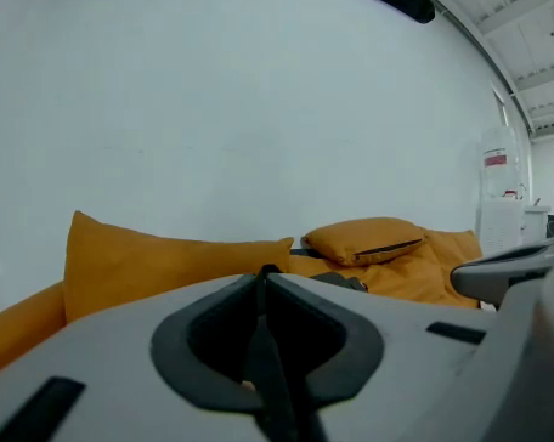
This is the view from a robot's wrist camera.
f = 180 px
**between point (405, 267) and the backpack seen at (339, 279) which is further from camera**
point (405, 267)

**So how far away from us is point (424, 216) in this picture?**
72.8 cm

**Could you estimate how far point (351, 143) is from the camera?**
59.0 cm

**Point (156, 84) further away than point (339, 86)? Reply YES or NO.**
NO

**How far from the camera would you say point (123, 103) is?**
37.1 cm

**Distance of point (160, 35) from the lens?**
35.3 cm

